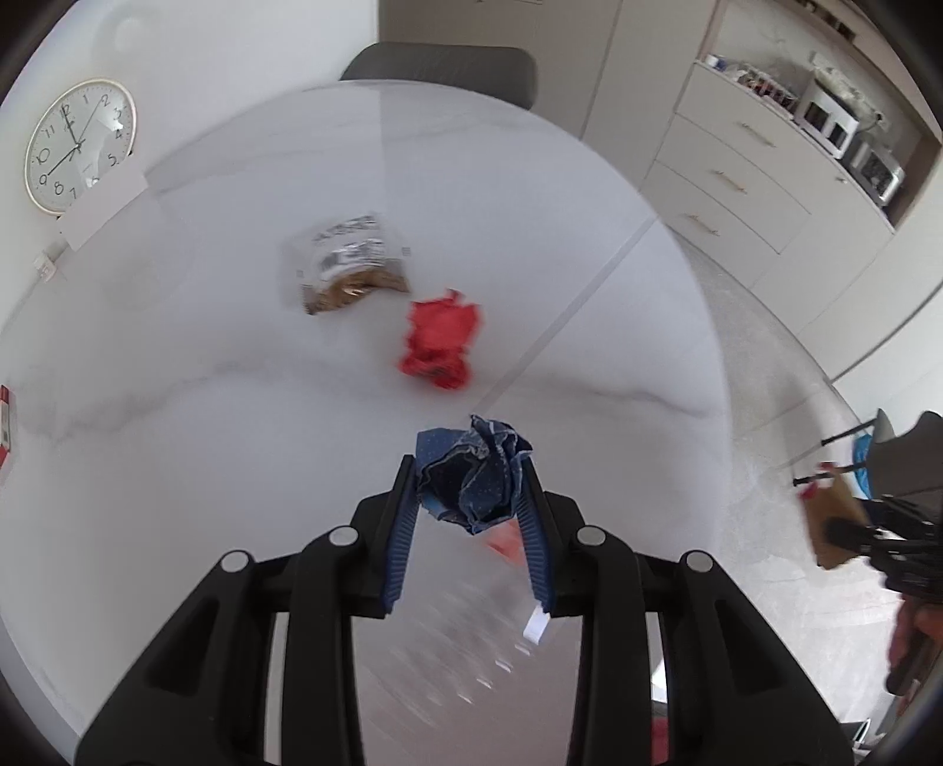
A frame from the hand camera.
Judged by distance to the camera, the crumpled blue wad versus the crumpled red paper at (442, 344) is closer.
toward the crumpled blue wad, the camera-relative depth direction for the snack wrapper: closer
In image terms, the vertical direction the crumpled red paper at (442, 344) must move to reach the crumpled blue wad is down.
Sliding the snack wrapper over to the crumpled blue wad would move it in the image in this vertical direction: down.
